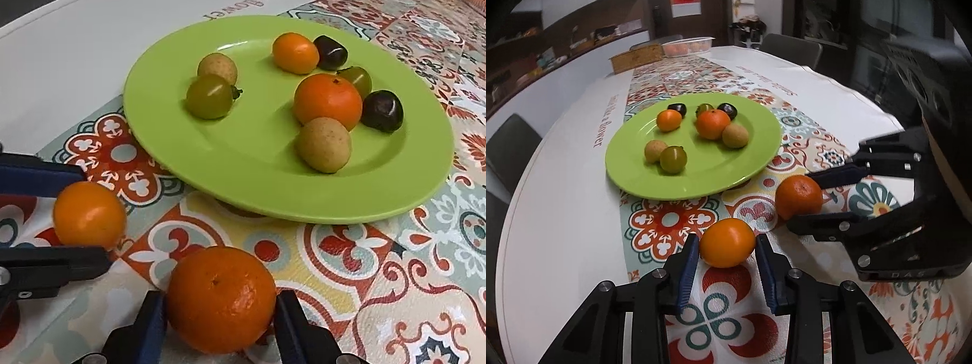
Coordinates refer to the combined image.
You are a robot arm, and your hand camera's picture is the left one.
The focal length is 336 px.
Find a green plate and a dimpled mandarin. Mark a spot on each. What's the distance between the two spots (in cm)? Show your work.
Green plate: at (395, 183), depth ≈ 15.6 cm
Dimpled mandarin: at (221, 300), depth ≈ 10.5 cm
Difference in the image plane ≈ 9.9 cm
Depth difference = 15.6 − 10.5 = 5.1 cm
Straight-line distance = √(difference in the image plane² + depth difference²) = √(9.9² + 5.1²) = 11.1 cm
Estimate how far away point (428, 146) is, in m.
0.174
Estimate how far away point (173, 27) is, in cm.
29.4
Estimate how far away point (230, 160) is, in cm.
16.6
